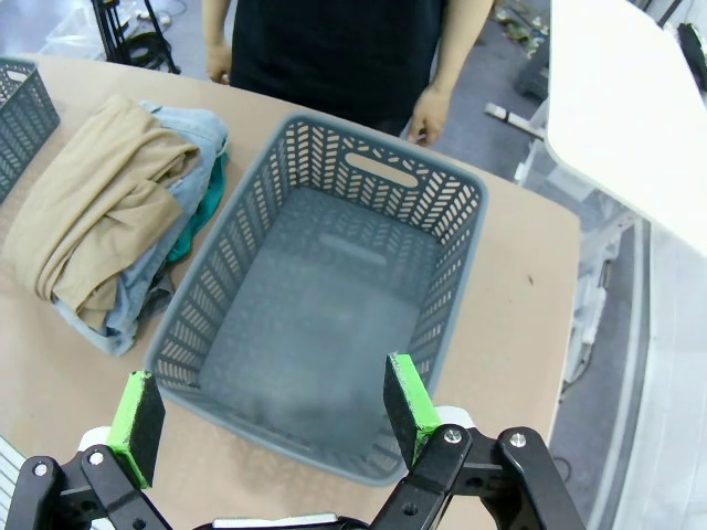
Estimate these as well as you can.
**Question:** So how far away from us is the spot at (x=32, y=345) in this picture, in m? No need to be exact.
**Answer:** The spot at (x=32, y=345) sits about 0.38m away.

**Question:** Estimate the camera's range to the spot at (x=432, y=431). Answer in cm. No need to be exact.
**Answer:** 9cm or so.

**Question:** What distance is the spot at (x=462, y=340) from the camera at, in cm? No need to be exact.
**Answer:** 45cm.

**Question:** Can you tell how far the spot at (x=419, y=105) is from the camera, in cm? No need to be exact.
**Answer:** Close to 66cm.

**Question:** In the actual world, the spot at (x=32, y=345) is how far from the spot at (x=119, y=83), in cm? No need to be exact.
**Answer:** It's about 44cm.

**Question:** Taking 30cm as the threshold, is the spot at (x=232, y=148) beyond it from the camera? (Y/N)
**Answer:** Y

